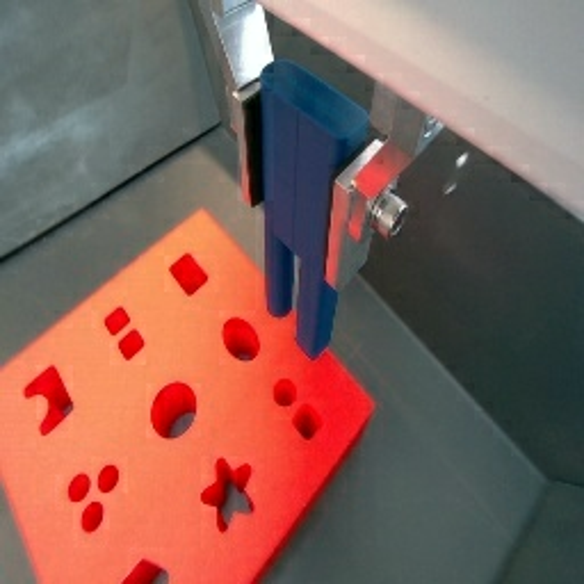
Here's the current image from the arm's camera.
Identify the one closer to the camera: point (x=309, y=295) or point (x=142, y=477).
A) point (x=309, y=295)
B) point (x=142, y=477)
A) point (x=309, y=295)
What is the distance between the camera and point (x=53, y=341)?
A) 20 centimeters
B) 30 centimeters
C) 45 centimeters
B) 30 centimeters
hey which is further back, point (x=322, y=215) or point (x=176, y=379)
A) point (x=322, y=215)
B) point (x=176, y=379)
B) point (x=176, y=379)
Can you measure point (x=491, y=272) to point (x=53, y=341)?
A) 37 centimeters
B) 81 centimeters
A) 37 centimeters
